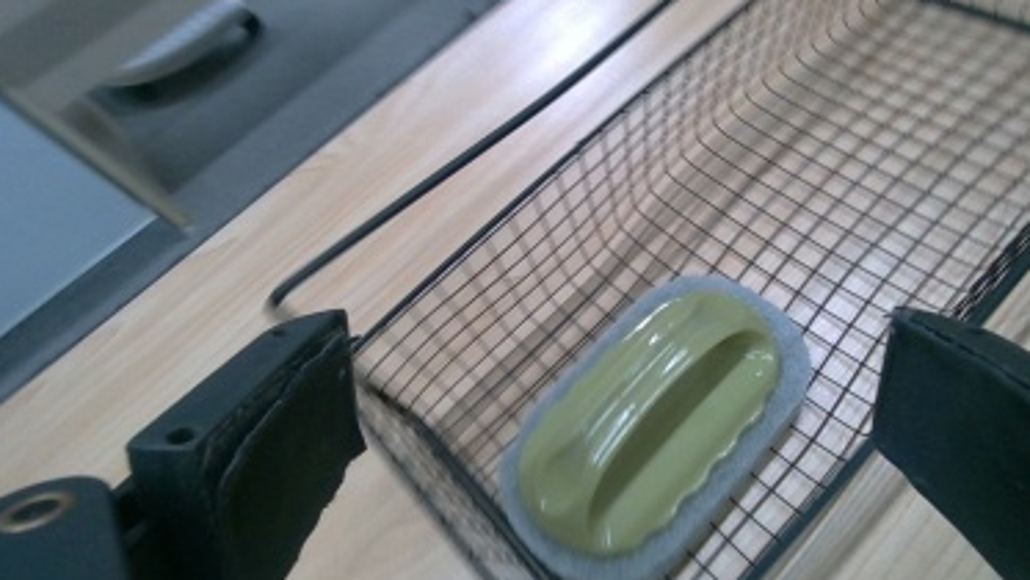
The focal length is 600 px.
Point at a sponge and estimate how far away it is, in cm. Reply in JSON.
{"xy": [653, 429], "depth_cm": 21.1}
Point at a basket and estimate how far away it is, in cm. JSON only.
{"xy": [857, 158], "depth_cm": 29.4}
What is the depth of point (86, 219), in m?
1.139
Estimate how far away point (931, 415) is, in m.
0.082
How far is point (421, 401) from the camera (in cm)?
28.5
